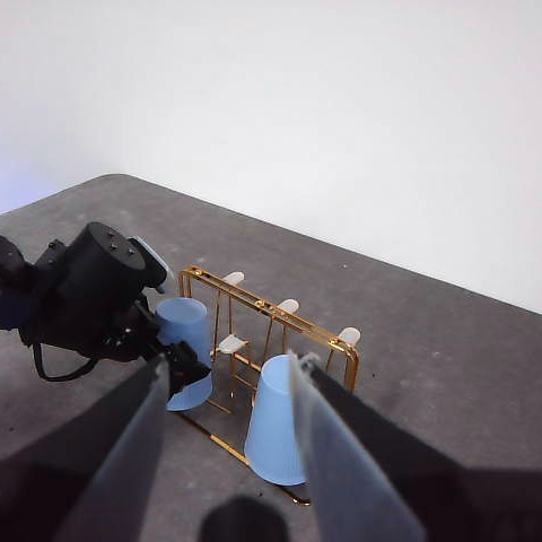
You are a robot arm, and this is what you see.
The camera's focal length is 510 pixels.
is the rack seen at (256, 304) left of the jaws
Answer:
Nope.
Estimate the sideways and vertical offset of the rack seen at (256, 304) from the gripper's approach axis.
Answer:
It's 2.2 centimetres to the right and 15.5 centimetres down.
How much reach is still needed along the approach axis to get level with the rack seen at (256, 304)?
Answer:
About 36.9 centimetres, forward only.
